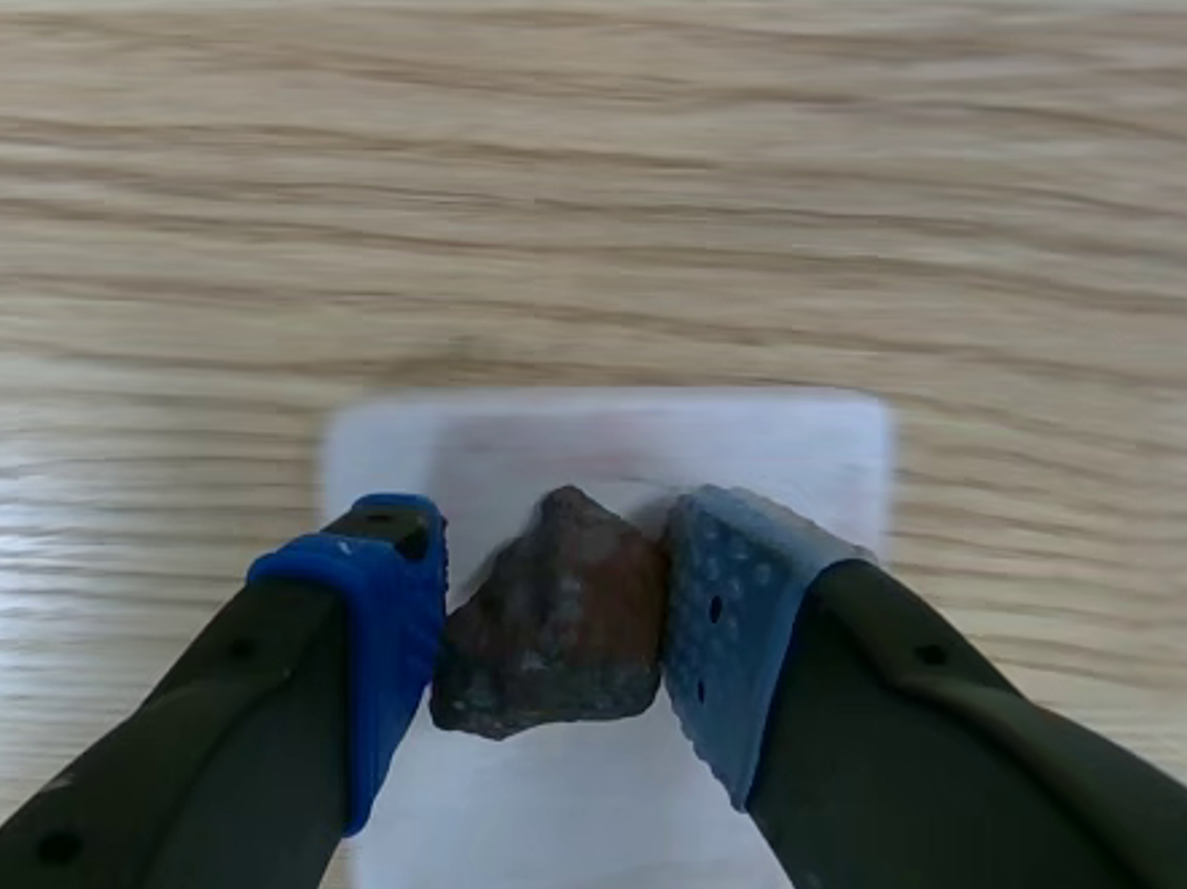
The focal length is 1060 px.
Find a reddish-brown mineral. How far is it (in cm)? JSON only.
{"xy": [559, 637], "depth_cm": 13.1}
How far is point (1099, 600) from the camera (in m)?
0.127
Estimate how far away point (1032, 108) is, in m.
0.108
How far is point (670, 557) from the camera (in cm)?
12.8
